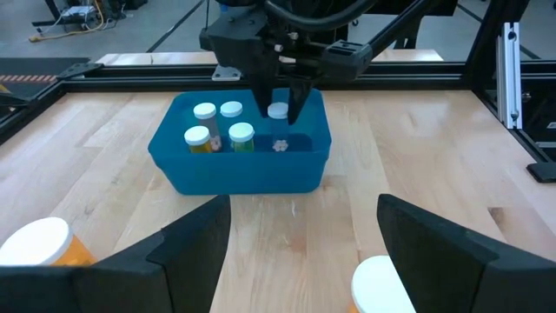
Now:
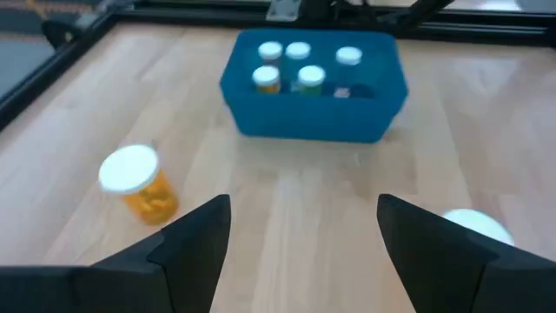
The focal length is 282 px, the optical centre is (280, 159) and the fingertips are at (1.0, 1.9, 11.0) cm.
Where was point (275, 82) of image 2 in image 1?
[207, 140]
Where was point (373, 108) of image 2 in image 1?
[303, 159]
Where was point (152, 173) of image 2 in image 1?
[64, 243]
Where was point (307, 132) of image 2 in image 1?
[243, 187]
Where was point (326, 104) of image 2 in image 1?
[258, 159]
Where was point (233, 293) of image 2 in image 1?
out of view
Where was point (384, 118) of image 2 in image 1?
[315, 168]
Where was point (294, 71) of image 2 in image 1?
[227, 129]
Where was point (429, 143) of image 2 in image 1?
[365, 186]
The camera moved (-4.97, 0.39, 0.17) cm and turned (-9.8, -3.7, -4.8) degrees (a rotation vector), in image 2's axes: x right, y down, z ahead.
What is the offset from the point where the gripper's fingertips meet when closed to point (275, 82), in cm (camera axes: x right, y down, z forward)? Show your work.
Same point in image 1: (207, 140)
Lens distortion: small
Without the rotation = (207, 140) rotated by (9.8, 3.7, 4.8) degrees = (228, 86)
Shift in x = 228 - 275 = -47 px
Pixels from centre = 228 - 280 = -52 px
Depth = (focal length * move right - pixels from centre * move ahead) / shift = (282 * (-4.97) - (-52) * 0.17) / (-47) = (-1401.54 - (-8.84)) / (-47) = -1392.7 / (-47) = 29.6 cm
Right of the camera = (x - centre x) * depth / focal length = (275 - 280) * 29.6 / 282 = -0.5 cm
Down from the camera = (y - centre y) * depth / focal length = (82 - 159) * 29.6 / 282 = -8.1 cm
Offset = (right, down, depth) - fingertips = (-0.5, -8.1, 29.6) - (1.0, 1.9, 11.0) = (-1.5, -10.0, 18.6) cm
Would closing now pinch that exact spot? no
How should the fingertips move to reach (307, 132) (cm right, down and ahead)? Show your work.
Same point in image 1: (243, 187)
Lens distortion: small
Without the rotation = (243, 187) rotated by (9.8, 3.7, 4.8) degrees = (261, 136)
Shift in x = 261 - 307 = -46 px
Pixels from centre = 261 - 280 = -19 px
Depth = (focal length * move right - pixels from centre * move ahead) / shift = (282 * (-4.97) - (-19) * 0.17) / (-46) = (-1401.54 - (-3.23)) / (-46) = -1398.31 / (-46) = 30.4 cm
Right of the camera = (x - centre x) * depth / focal length = (307 - 280) * 30.4 / 282 = 2.9 cm
Down from the camera = (y - centre y) * depth / focal length = (132 - 159) * 30.4 / 282 = -2.9 cm
Offset = (right, down, depth) - fingertips = (2.9, -2.9, 30.4) - (1.0, 1.9, 11.0) = (1.9, -4.8, 19.4) cm
Would closing now pinch that exact spot? no
